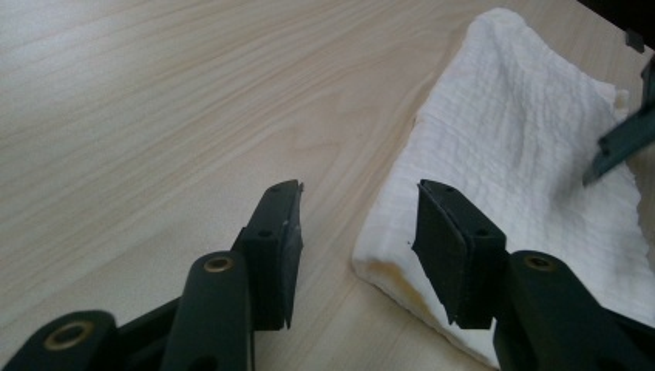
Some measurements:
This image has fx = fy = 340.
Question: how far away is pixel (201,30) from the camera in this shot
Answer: 18.8 cm

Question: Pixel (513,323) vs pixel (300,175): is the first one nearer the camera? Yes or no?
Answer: Yes

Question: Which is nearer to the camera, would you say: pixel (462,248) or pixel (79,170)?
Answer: Pixel (462,248)

